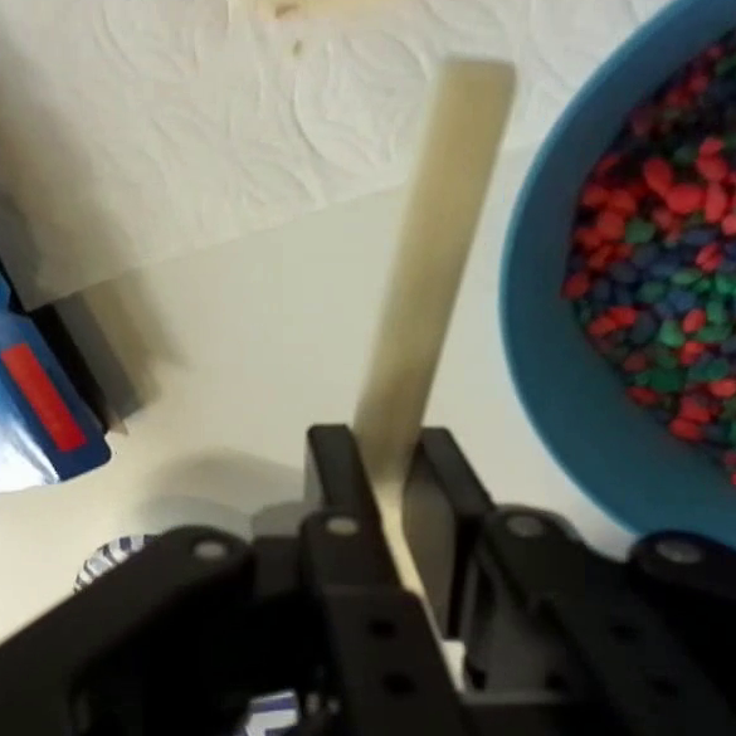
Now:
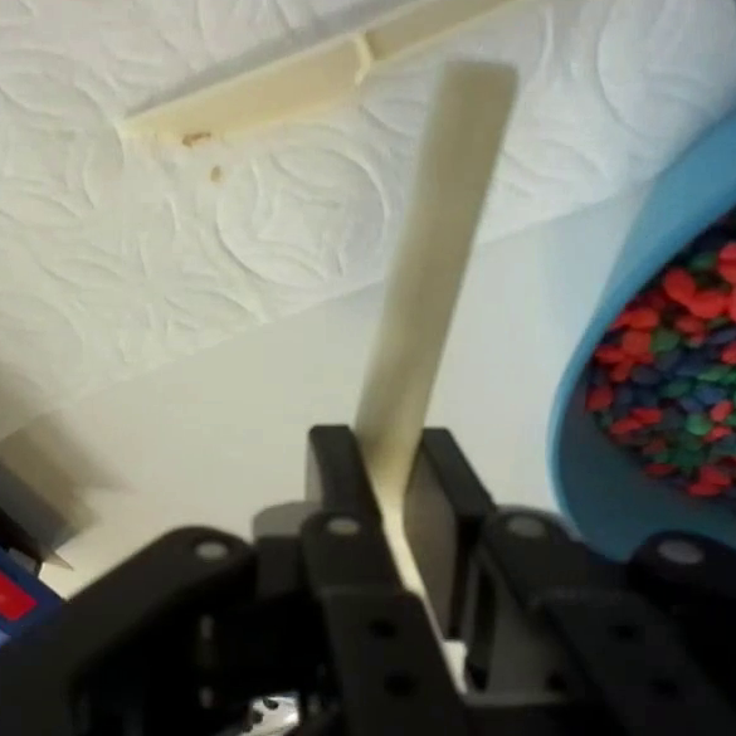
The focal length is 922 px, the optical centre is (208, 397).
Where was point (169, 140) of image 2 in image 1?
[264, 10]
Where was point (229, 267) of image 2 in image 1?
[298, 143]
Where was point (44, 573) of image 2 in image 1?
[108, 436]
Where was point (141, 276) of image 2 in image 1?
[226, 141]
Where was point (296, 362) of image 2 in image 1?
[344, 254]
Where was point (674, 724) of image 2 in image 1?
on the gripper
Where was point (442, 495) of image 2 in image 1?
on the gripper
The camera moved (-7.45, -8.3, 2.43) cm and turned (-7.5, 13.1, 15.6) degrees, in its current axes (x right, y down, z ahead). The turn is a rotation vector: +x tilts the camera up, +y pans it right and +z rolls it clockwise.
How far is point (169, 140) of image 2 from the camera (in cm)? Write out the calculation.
Same point in image 1: (264, 10)
Lens distortion: small
Without the rotation = (264, 10) rotated by (7.5, -13.1, -15.6) degrees = (-85, -124)
Shift in y = -124 - 140 = -264 px
Pixels from centre = -124 - 397 = -521 px
Depth = (focal length * move down - pixels from centre * move ahead) / shift = (922 * (-8.3) - (-521) * 2.43) / (-264) = (-7652.6 - (-1266.03)) / (-264) = -6386.57 / (-264) = 24.2 cm
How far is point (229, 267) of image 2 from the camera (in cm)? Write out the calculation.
Same point in image 1: (298, 143)
Lens distortion: small
Without the rotation = (298, 143) rotated by (7.5, -13.1, -15.6) degrees = (-6, 18)
Shift in y = 18 - 267 = -249 px
Pixels from centre = 18 - 397 = -379 px
Depth = (focal length * move down - pixels from centre * move ahead) / shift = (922 * (-8.3) - (-379) * 2.43) / (-249) = (-7652.6 - (-920.97)) / (-249) = -6731.63 / (-249) = 27.0 cm
